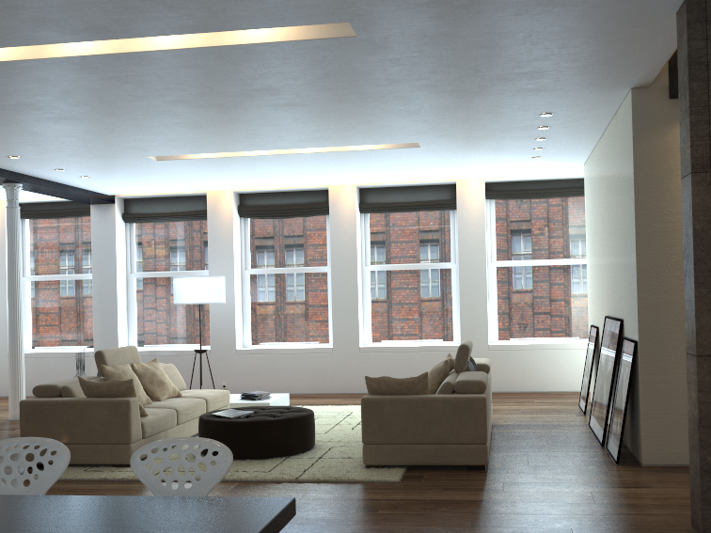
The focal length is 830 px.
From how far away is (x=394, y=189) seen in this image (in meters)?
12.2

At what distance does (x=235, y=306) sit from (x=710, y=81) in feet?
28.8

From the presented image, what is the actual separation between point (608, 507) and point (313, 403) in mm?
6134

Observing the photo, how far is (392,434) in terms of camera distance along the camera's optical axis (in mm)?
6605

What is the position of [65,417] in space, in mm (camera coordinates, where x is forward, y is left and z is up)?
(7099, 2447, -1280)

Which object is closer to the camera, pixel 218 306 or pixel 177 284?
pixel 177 284

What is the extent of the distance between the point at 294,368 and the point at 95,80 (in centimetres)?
674

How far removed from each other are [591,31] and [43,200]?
10037 millimetres

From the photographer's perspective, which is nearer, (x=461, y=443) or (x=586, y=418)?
(x=461, y=443)

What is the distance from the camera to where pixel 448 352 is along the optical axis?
11.7 m

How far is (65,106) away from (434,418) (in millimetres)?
3896

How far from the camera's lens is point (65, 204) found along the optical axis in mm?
13156

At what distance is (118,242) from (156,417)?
577 cm

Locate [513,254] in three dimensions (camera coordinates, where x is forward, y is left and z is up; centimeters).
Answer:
(1198, -229, 18)

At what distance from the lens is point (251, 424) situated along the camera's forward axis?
7.15 metres

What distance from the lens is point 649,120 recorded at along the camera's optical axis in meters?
6.55

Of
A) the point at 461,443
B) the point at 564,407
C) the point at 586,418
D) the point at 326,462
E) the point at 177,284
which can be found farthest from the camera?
the point at 177,284

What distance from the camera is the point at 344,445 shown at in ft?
25.2

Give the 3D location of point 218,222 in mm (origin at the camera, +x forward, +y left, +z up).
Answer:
(12399, 2014, 649)

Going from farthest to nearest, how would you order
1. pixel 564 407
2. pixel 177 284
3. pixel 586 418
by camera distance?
pixel 177 284
pixel 564 407
pixel 586 418

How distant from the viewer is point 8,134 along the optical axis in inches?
313

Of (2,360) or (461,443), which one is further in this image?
(2,360)

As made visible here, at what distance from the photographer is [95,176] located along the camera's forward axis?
10.6 metres
